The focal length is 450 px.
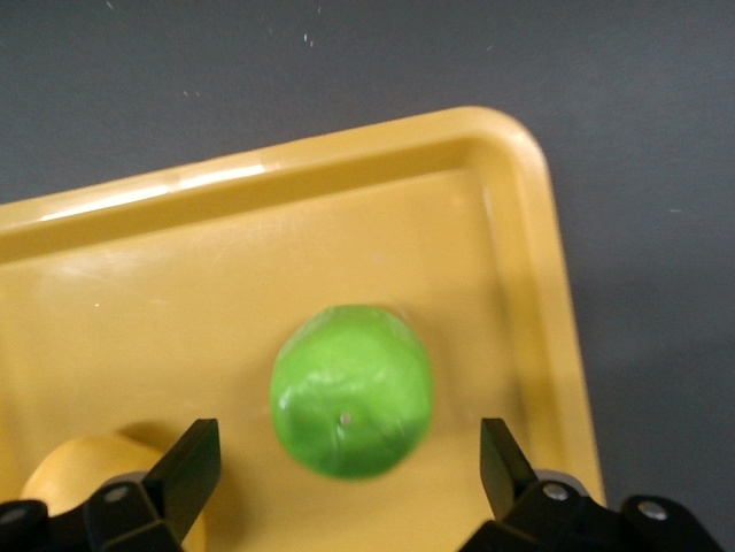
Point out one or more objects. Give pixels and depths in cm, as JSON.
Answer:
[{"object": "tray", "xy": [345, 173], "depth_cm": 22.0}, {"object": "potato", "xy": [82, 478], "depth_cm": 20.2}, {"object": "apple", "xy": [351, 392], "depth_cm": 17.8}]

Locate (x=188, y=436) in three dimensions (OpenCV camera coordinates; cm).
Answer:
(-5.6, 4.9, 13.6)

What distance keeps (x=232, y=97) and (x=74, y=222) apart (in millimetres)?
103

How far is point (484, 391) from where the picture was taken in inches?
9.68

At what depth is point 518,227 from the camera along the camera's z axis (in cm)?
21.7

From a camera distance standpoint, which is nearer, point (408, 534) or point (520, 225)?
point (520, 225)

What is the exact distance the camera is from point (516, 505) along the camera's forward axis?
10.2cm

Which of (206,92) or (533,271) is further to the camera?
(206,92)

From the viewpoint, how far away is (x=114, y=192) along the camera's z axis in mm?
208

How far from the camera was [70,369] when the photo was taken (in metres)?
0.25

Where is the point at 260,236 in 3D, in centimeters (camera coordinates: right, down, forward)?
(-6.0, -2.3, 24.3)

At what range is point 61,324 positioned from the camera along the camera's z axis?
0.813 ft

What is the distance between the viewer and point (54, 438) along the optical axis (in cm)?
25.2

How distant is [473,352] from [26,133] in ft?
0.90

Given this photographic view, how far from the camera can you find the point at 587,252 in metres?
0.24

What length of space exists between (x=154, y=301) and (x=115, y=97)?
0.11 meters

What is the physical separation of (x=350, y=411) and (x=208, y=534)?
152 millimetres
